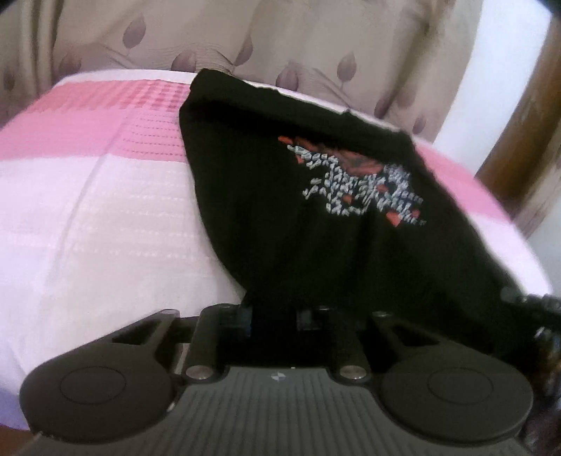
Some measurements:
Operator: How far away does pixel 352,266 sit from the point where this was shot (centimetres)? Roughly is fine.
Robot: 20 cm
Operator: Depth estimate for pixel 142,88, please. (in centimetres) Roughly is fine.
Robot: 37 cm
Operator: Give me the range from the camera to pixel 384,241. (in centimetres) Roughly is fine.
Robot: 23 cm
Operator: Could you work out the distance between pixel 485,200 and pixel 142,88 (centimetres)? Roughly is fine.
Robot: 84 cm
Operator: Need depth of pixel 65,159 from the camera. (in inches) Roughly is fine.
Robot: 8 in
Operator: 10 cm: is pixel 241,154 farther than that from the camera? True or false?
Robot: true
